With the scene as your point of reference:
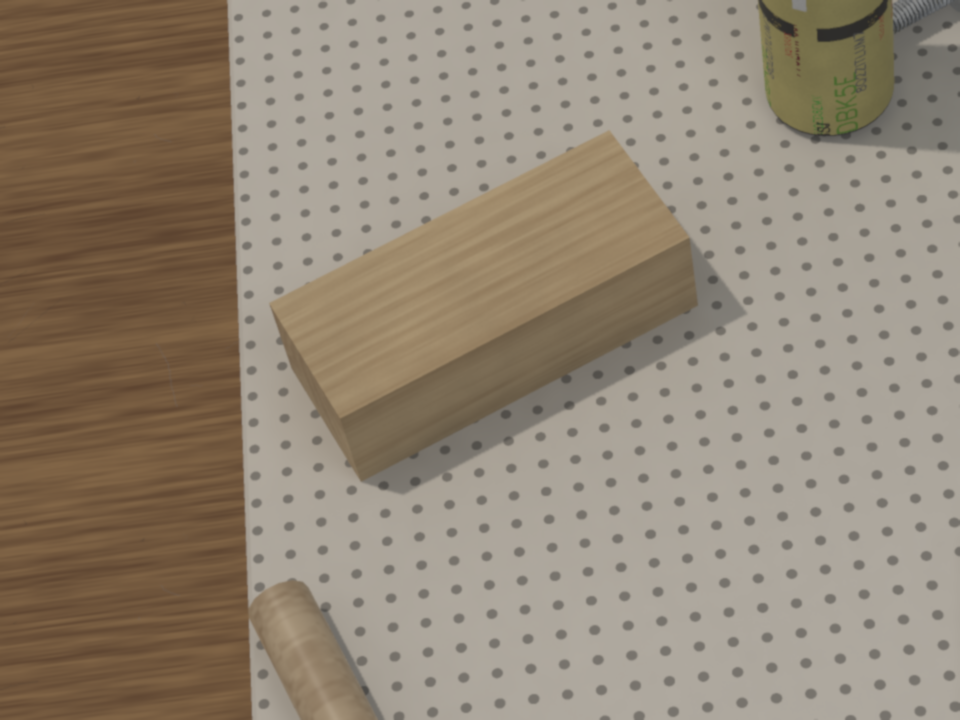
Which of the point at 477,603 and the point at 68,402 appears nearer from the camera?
the point at 477,603

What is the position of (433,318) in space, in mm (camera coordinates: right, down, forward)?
(-18, -16, 1083)

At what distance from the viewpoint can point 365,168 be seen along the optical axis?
3.894 feet

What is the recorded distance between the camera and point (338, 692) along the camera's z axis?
1.023 metres

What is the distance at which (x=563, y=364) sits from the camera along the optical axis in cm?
111.0

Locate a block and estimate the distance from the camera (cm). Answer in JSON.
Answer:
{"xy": [486, 304], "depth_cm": 108.3}

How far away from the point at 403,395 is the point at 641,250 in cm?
10.7

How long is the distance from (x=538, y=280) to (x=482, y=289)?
0.071 feet

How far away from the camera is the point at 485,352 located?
3.536 ft

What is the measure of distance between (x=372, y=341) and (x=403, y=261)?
38 millimetres

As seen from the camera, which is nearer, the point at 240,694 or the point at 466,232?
the point at 466,232

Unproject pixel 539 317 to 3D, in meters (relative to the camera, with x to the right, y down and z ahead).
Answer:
(0.023, -0.016, 1.078)

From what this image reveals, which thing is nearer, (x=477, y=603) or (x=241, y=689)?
(x=477, y=603)

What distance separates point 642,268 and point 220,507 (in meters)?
0.920

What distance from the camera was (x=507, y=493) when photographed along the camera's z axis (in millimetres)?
1089

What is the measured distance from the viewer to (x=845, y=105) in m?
1.143

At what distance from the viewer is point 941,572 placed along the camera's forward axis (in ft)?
3.429

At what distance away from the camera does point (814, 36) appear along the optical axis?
110.7cm
